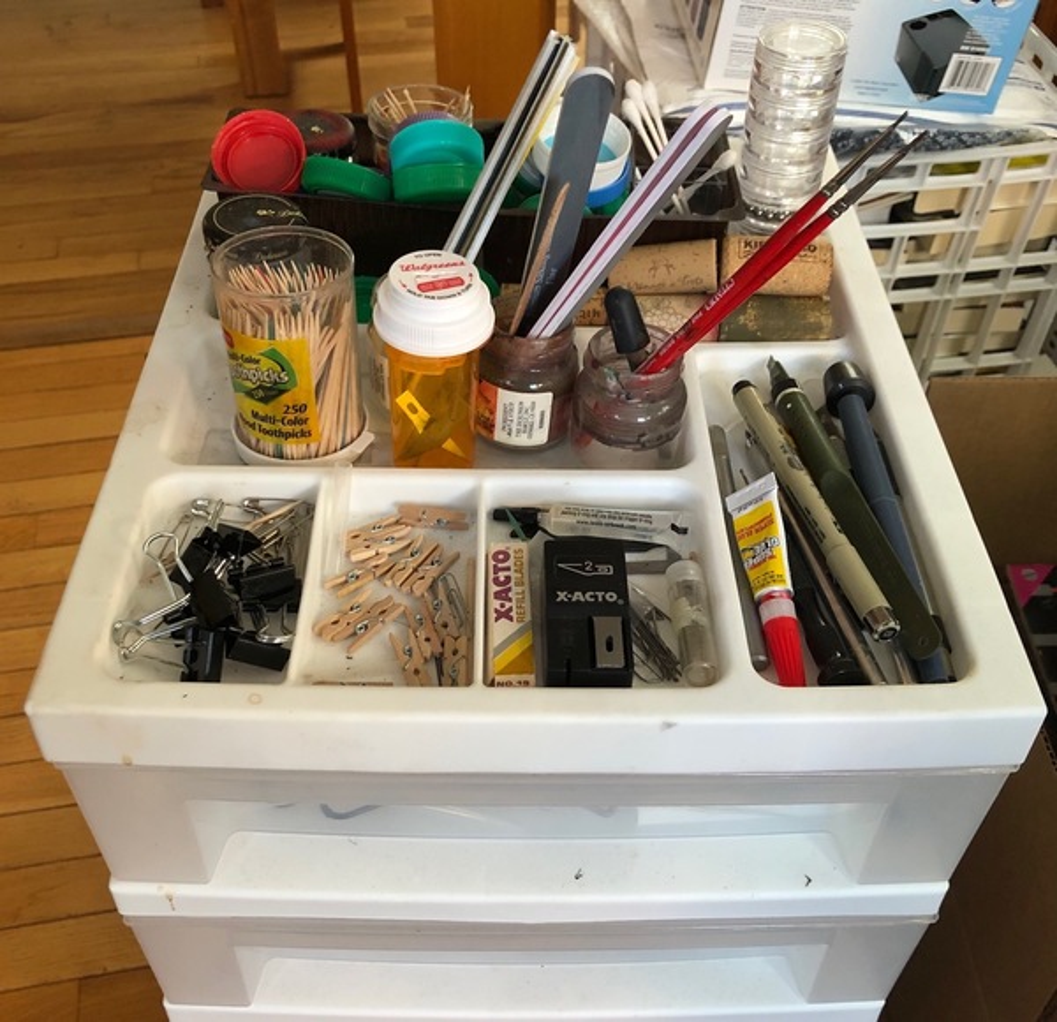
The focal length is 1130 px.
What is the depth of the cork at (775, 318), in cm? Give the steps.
Opposite edges: (719, 328), (834, 327)
Actual span across the line of sight ≈ 7.7 cm
Apparent span = √((834 - 719)² + (328 - 327)²) = 115 px
Depth = focal length · actual span / apparent span = 1130 · 7.7 / 115 = 75.7 cm
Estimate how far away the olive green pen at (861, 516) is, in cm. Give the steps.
Opposite edges: (770, 361), (931, 658)
Actual span across the line of sight ≈ 18.8 cm
Apparent span = √((931 - 770)² + (658 - 361)²) = 338 px
Depth = focal length · actual span / apparent span = 1130 · 18.8 / 338 = 62.9 cm
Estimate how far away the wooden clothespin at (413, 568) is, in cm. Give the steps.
Opposite edges: (391, 586), (437, 542)
Actual span across the line of sight ≈ 3.6 cm
Apparent span = √((437 - 391)² + (586 - 542)²) = 64 px
Depth = focal length · actual span / apparent span = 1130 · 3.6 / 64 = 63.6 cm
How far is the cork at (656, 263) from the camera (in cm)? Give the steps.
Opposite edges: (609, 274), (717, 273)
Actual span across the line of sight ≈ 7.0 cm
Apparent span = √((717 - 609)² + (274 - 273)²) = 108 px
Depth = focal length · actual span / apparent span = 1130 · 7.0 / 108 = 73.2 cm
